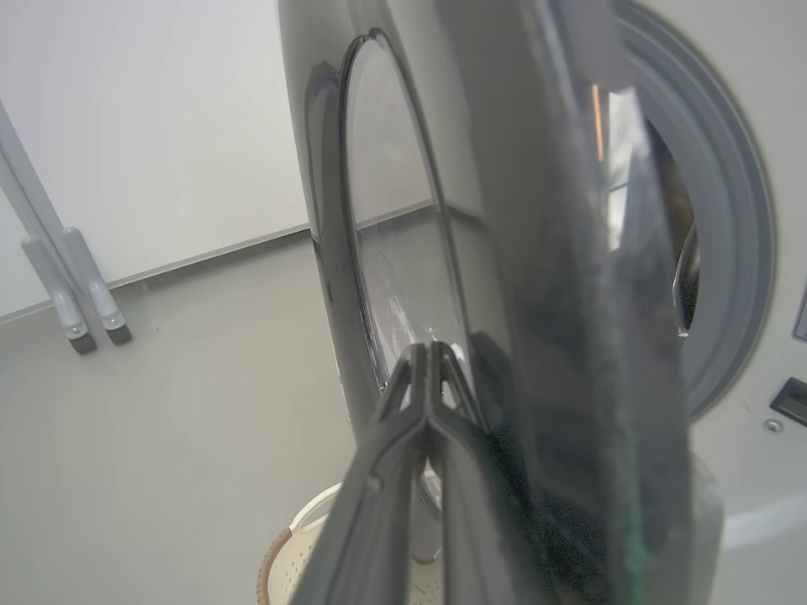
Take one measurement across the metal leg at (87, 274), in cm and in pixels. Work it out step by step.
Physical size: about 28.8 cm
Endpoints: (65, 229), (122, 343)
Size in the image = sqrt((122 - 65)^2 + (343 - 229)^2) = 127 px
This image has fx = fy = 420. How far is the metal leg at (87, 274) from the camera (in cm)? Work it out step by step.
Distance from the camera = focal length * physical size / size in the image = 420 * 28.8 / 127 = 95.2 cm
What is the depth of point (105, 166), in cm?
92.3
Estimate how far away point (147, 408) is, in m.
0.804
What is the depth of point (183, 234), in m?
1.100
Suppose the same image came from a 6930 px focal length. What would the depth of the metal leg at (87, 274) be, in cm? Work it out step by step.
Distance from the camera = focal length * physical size / size in the image = 6930 * 28.8 / 127 = 1571.5 cm
